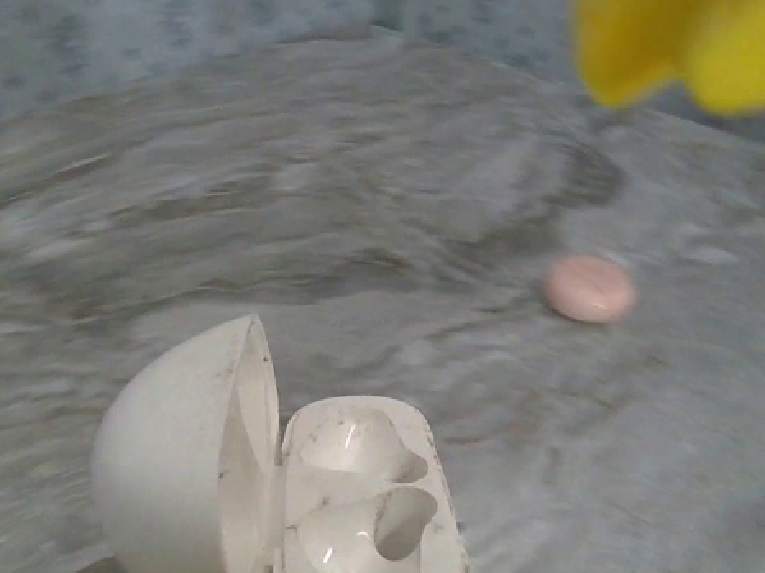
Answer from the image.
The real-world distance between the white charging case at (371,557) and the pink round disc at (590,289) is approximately 32 cm.
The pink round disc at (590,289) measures 5 cm across.
